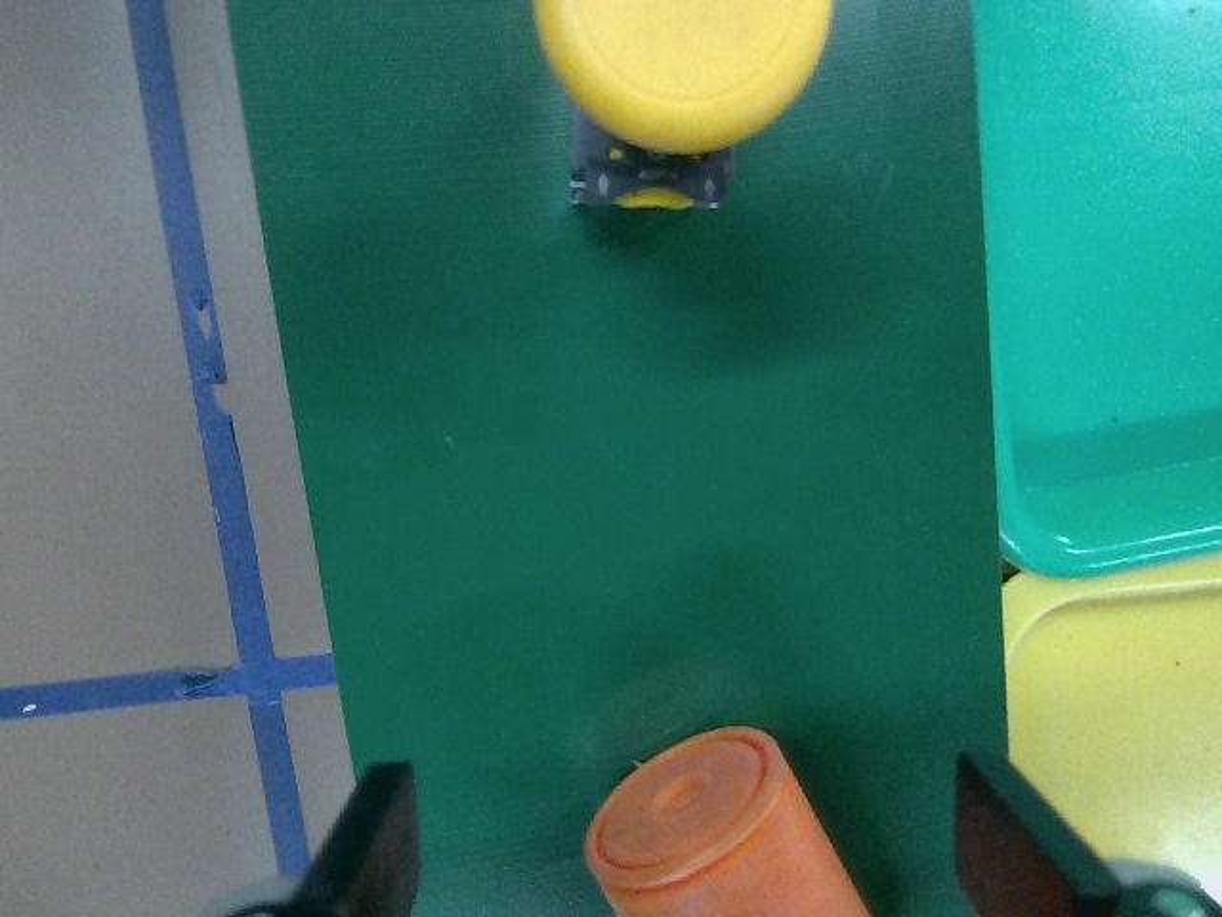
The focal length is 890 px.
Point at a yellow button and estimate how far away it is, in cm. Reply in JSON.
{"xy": [676, 75], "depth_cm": 12.3}
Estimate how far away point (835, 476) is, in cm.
19.4
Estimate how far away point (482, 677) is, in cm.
19.5
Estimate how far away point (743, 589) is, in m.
0.196
